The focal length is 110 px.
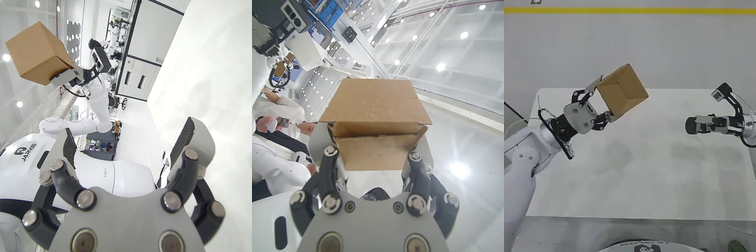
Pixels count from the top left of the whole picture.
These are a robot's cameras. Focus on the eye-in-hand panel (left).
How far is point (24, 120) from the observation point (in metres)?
4.930

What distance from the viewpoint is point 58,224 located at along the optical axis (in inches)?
2.58

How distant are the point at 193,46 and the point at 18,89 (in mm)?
6193

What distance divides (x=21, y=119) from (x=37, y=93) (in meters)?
1.401

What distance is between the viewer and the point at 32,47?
20.2cm

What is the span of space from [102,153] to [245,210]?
514.4cm

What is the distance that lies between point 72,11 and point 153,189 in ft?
27.025

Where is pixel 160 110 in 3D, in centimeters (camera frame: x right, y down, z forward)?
(17.6, -8.1, 59.9)

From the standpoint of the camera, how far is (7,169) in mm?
334

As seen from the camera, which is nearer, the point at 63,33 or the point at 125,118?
the point at 125,118

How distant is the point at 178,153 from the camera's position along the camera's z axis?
8.6cm

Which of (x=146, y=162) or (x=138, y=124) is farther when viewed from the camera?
(x=138, y=124)

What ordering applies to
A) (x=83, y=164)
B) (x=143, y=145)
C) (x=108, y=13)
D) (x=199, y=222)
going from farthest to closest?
(x=108, y=13)
(x=143, y=145)
(x=83, y=164)
(x=199, y=222)

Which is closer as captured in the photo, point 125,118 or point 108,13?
point 125,118

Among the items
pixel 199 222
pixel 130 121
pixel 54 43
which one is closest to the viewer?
pixel 199 222

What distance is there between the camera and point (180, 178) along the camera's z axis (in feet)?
0.217

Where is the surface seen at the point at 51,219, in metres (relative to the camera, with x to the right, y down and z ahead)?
(-0.044, 0.055, 0.066)

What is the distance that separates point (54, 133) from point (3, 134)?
18.030ft

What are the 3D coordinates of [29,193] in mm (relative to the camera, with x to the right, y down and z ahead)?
(-281, 197, 329)

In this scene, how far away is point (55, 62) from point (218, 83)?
40.9 centimetres

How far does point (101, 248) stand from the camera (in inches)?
1.79

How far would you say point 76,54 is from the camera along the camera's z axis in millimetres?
6477

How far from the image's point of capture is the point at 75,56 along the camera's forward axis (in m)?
6.547
